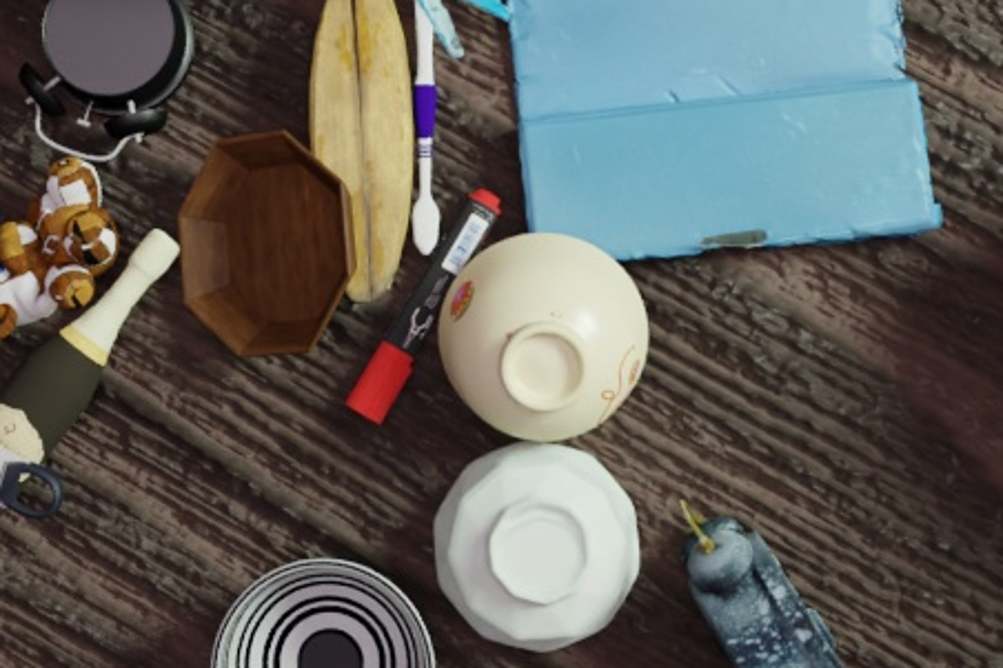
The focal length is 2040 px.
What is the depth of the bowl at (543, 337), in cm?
111.5
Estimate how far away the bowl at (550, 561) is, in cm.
112.1
